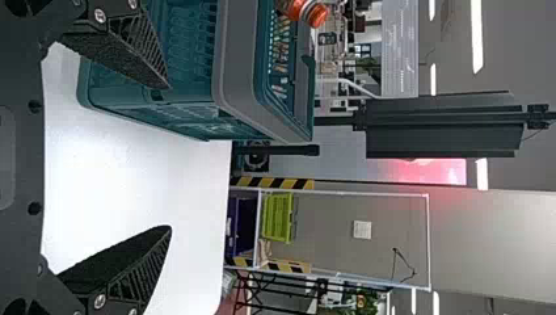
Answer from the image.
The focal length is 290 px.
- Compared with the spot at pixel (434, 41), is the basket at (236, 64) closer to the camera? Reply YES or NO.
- YES
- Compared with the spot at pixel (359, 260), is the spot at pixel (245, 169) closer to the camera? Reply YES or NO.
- NO
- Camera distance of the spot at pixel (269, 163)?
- Roughly 2.39 m
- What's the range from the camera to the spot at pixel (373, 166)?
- Roughly 2.16 m
